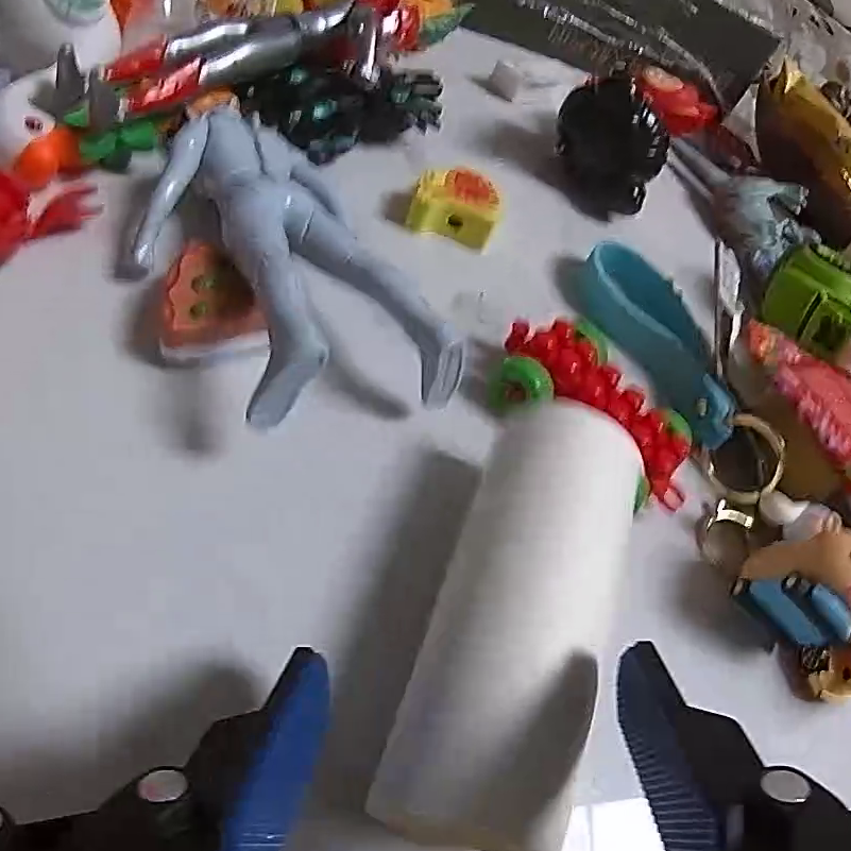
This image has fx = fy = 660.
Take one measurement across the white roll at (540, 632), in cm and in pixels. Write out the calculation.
Real size ≈ 3.5 cm
Edge pixels: (434, 608), (601, 646)
Apparent size = √((601 − 434)² + (646 − 608)²) = 171 px
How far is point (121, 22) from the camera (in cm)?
16.7
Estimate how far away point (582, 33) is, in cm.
34.5
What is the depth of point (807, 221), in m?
0.34
